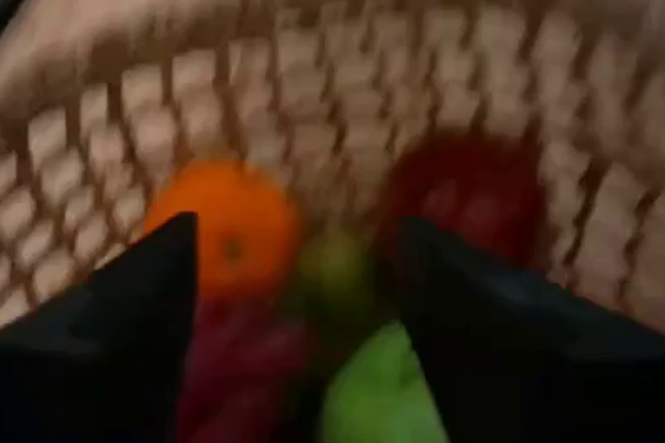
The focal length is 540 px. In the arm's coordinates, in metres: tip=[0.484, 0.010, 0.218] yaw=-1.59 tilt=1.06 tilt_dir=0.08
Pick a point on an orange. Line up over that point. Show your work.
Orange: at (245, 210)
Spot straight below the gripper: (334, 386)
Gap right in the picture ≈ -0.028 m
Gap up in the picture ≈ 0.063 m
Picture right, in the arm's axes = (cos(yaw), sin(yaw)) = (cos(-1.59), sin(-1.59)) = (-0.019, -1.000)
Picture up, in the arm's axes = (-sin(yaw), cos(yaw)) = (1.000, -0.019)
Move = gap right × picture right + gap up × picture up = -0.028 × (-0.019, -1.000) + 0.063 × (1.000, -0.019) = (0.064, 0.027) m
Target = tip + move = (0.484, 0.010) + (0.064, 0.027) = (0.548, 0.037) m
Distance to move = √(0.064² + 0.027²) = 0.069 m
Lined up to begin with (within 0.02 m)? 0.069 ≥ 0.02, so no
